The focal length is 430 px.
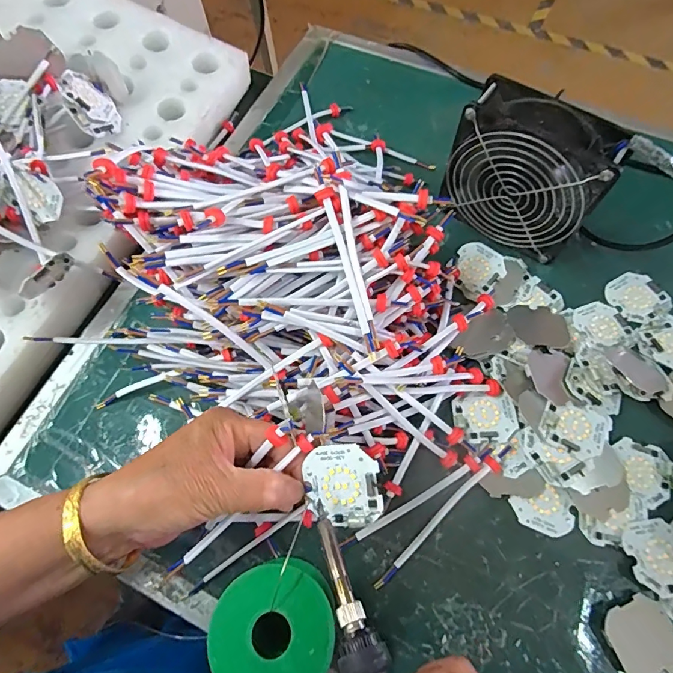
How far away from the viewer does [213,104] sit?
0.44 m

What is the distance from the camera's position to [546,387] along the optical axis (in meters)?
0.33

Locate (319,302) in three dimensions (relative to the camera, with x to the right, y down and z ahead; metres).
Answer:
(-0.012, -0.024, 0.306)

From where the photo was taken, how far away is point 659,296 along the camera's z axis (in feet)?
1.23

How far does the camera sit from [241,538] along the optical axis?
0.31m

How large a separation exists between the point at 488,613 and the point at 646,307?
282mm

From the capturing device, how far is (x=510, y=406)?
33.8 cm

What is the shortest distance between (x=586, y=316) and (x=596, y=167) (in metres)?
0.13

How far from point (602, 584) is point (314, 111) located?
0.49 meters

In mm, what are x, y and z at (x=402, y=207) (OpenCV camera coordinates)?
(47, -93, 307)

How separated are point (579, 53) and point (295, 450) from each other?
190.8 centimetres

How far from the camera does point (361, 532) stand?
313 millimetres

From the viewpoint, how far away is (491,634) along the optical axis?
11.37 inches

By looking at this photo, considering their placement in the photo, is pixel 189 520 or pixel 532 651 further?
pixel 532 651

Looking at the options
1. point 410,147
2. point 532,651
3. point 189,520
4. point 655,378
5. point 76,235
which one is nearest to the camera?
point 189,520

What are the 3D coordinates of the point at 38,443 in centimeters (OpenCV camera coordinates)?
(-24.0, 8.6, 34.4)

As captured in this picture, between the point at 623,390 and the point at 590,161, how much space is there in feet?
0.56

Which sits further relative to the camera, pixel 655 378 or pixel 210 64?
pixel 210 64

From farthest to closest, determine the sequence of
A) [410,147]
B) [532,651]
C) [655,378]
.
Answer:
[410,147], [655,378], [532,651]

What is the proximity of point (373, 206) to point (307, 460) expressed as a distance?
7.04 inches

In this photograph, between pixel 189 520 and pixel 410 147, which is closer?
pixel 189 520

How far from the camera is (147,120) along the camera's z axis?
1.404 feet

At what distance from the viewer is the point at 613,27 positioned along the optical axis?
1.66 metres
